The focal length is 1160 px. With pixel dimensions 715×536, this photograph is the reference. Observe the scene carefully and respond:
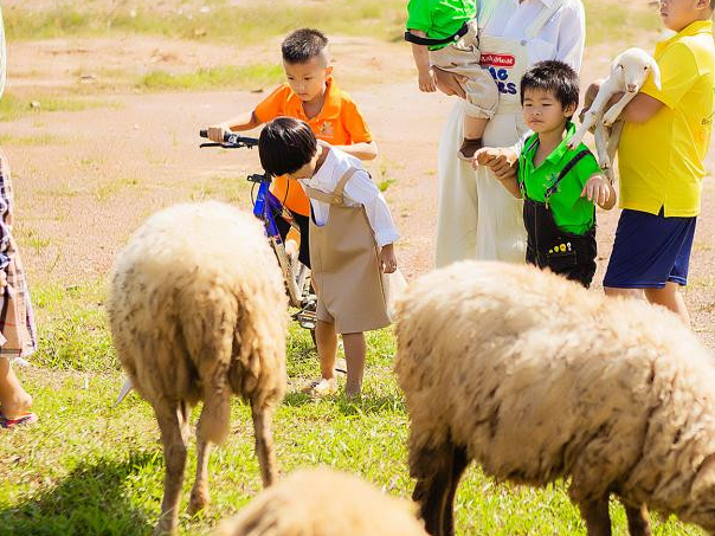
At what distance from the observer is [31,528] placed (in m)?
4.62

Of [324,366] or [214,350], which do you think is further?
[324,366]

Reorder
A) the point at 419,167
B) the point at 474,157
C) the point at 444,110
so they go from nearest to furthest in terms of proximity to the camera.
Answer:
1. the point at 474,157
2. the point at 419,167
3. the point at 444,110

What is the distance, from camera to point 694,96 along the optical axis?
17.9 feet

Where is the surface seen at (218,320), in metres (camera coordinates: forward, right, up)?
(4.46, -0.52, -0.20)

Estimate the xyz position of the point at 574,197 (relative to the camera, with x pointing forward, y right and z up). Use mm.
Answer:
(5339, 1015, 332)

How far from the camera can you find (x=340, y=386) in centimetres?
662

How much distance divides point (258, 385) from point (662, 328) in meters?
1.61

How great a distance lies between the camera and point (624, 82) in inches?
211

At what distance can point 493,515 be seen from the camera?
4824mm

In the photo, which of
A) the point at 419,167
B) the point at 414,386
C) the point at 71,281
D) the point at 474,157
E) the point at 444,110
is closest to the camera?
the point at 414,386

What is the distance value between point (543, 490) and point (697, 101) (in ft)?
6.58

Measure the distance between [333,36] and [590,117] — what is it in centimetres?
2413

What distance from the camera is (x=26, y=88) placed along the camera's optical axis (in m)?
19.1

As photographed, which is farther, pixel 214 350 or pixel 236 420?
pixel 236 420

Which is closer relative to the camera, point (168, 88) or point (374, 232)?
point (374, 232)

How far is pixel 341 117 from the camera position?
250 inches

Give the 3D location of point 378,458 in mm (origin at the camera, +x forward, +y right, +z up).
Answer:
(5347, 98, -874)

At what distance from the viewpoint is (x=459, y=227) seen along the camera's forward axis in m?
6.20

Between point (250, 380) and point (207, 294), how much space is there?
0.41 meters

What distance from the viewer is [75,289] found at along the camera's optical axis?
27.5ft

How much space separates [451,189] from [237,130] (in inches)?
53.8

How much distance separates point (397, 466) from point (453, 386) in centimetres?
126
